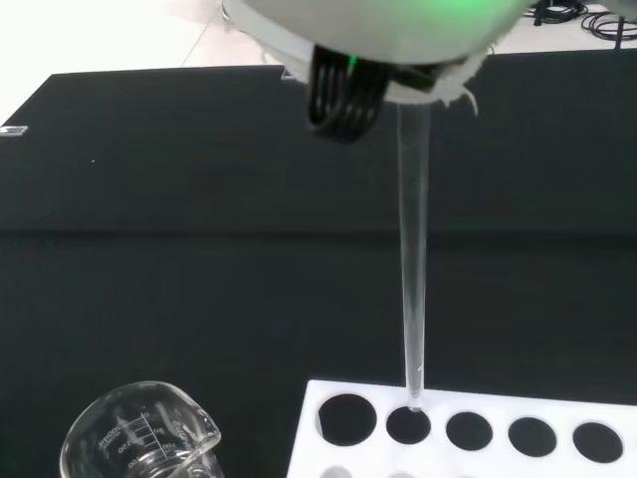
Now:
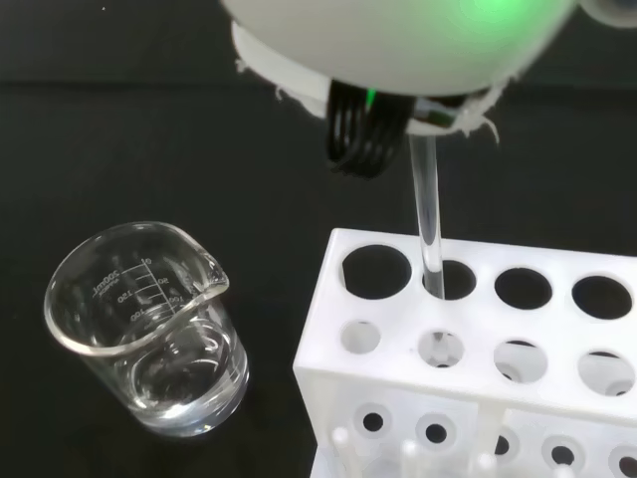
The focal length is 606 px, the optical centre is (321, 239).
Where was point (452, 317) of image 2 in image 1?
[412, 460]
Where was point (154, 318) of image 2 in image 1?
[148, 462]
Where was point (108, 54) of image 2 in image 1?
[99, 204]
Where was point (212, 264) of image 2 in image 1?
[206, 419]
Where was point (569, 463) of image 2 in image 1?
out of view
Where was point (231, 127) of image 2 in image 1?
[213, 272]
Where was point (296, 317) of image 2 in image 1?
[276, 454]
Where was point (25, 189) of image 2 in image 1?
[22, 337]
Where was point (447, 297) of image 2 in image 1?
[408, 440]
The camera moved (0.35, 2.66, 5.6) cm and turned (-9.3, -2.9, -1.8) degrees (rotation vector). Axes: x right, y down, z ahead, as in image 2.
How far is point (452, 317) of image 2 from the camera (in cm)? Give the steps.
Match in image 1: (412, 460)
Lens distortion: small
Corrected for the turn = (412, 460) rotated by (9.3, 2.9, 1.8) degrees = (434, 358)
Parallax in y = 358 - 317 = 41 px
Pixels from centre = 358 - 239 = 119 px
Depth = (focal length * move down - pixels from centre * move ahead) / parallax = (606 * 2.66 - 119 * 5.6) / 41 = (1611.96 - 666.4) / 41 = 945.56 / 41 = 23.1 cm
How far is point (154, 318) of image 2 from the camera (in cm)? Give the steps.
Match in image 1: (148, 462)
Lens distortion: small
Corrected for the turn = (148, 462) rotated by (9.3, 2.9, 1.8) degrees = (182, 349)
Parallax in y = 349 - 318 = 31 px
Pixels from centre = 349 - 239 = 110 px
Depth = (focal length * move down - pixels from centre * move ahead) / parallax = (606 * 2.66 - 110 * 5.6) / 31 = (1611.96 - 616) / 31 = 995.96 / 31 = 32.1 cm
